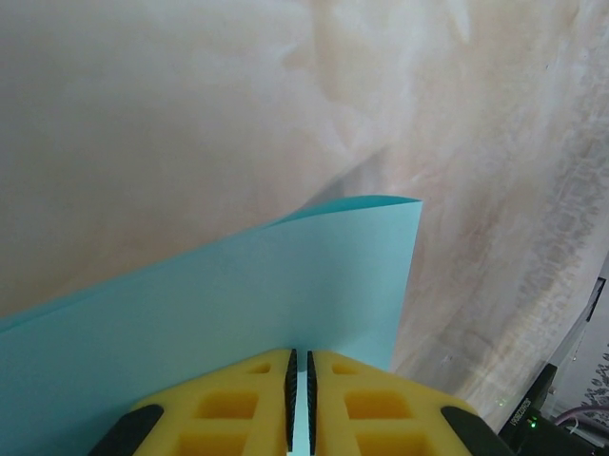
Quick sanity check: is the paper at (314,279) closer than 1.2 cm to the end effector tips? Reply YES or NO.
NO.
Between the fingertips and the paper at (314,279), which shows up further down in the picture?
The fingertips.
